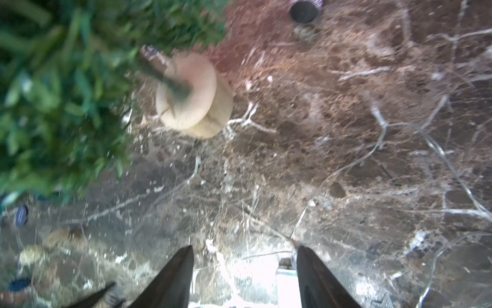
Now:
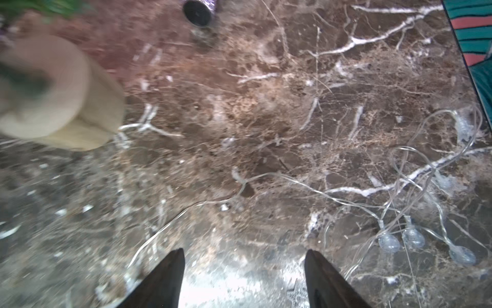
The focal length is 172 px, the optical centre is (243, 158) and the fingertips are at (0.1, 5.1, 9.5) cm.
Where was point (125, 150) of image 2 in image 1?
[230, 140]
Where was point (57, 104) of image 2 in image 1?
[195, 105]
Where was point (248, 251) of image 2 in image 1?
[333, 250]
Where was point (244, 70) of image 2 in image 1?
[348, 66]
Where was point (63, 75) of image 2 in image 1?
[199, 83]
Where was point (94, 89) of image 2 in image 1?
[217, 93]
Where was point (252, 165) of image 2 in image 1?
[346, 167]
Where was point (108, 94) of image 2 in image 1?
[224, 95]
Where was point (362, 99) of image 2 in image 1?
out of view
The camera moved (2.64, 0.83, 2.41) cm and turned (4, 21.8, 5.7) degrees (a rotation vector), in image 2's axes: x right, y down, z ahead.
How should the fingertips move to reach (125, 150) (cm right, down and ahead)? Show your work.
Same point in image 1: (230, 140)
Lens distortion: small
Without the rotation = (230, 140) rotated by (-4, -21.8, -5.7) degrees = (158, 156)
Parallax in x = 158 − 125 = 33 px
Pixels from centre = 158 − 243 = -85 px
Depth = (focal length × move right − pixels from centre × move ahead) / parallax = (172 × 2.64 − (-85) × 2.41) / 33 = (454.08 − (-204.85)) / 33 = 658.93 / 33 = 20.0 cm
Right of the camera = (x − centre x) × depth / focal length = (125 − 243) × 20.0 / 172 = -13.7 cm
Down from the camera = (y − centre y) × depth / focal length = (150 − 158) × 20.0 / 172 = -0.9 cm
From the fingertips = (right, down, depth) − fingertips = (-13.7, -0.9, 20.0) − (0.1, 5.1, 9.5) = (-13.8, -6.0, 10.5) cm
Would the fingertips close on that exact spot? no
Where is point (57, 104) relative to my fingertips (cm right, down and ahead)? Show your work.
Same point in image 1: (195, 105)
Lens distortion: small
Without the rotation = (195, 105) rotated by (-4, -21.8, -5.7) degrees = (108, 118)
Parallax in x = 108 − 57 = 51 px
Pixels from centre = 108 − 243 = -135 px
Depth = (focal length × move right − pixels from centre × move ahead) / parallax = (172 × 2.64 − (-135) × 2.41) / 51 = (454.08 − (-325.35)) / 51 = 779.43 / 51 = 15.3 cm
Right of the camera ≈ -16.6 cm
Down from the camera ≈ -4.4 cm
From the fingertips = (right, down, depth) − fingertips = (-16.6, -4.4, 15.3) − (0.1, 5.1, 9.5) = (-16.7, -9.5, 5.8) cm
Would the fingertips close on that exact spot? no
